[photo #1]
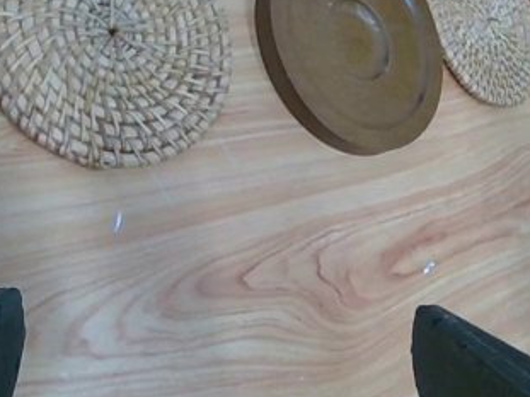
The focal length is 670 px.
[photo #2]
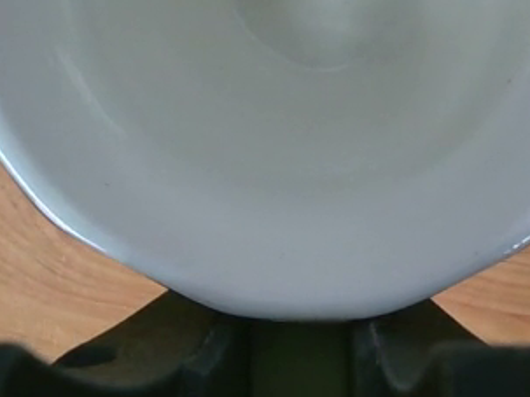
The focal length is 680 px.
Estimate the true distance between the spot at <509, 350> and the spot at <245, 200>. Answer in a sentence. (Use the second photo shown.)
The straight-line distance between the spot at <509, 350> and the spot at <245, 200> is 63 millimetres.
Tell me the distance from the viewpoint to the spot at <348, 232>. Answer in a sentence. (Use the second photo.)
Relative to the camera, the spot at <348, 232> sits at a depth of 91 millimetres.
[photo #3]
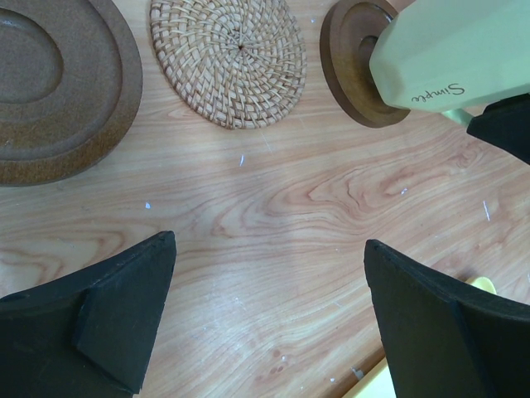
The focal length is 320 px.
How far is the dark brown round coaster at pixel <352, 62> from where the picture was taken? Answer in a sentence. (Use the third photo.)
The camera's distance to the dark brown round coaster at pixel <352, 62> comes out to 251 millimetres.
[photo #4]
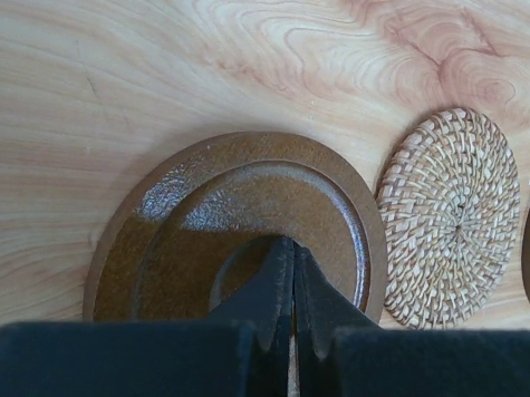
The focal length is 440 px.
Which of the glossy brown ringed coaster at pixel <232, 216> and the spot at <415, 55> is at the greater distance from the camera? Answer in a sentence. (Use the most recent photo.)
Checking the glossy brown ringed coaster at pixel <232, 216> against the spot at <415, 55>, the farther from the camera turns out to be the spot at <415, 55>.
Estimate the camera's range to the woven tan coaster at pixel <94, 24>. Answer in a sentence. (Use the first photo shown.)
The woven tan coaster at pixel <94, 24> lies at roughly 243 millimetres from the camera.
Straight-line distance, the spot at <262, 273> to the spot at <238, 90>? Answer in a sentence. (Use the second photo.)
A string stretched from the spot at <262, 273> to the spot at <238, 90> would measure 32 millimetres.
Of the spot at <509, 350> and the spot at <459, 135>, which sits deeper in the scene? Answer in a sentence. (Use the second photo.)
In terms of distance to the camera, between the spot at <509, 350> and the spot at <459, 135> the larger belongs to the spot at <459, 135>.
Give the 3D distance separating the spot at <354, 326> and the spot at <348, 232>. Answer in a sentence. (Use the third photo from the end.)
The 3D distance between the spot at <354, 326> and the spot at <348, 232> comes to 12 millimetres.
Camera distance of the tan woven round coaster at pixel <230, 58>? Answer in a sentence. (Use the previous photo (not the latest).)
The tan woven round coaster at pixel <230, 58> appears at a camera distance of 198 millimetres.
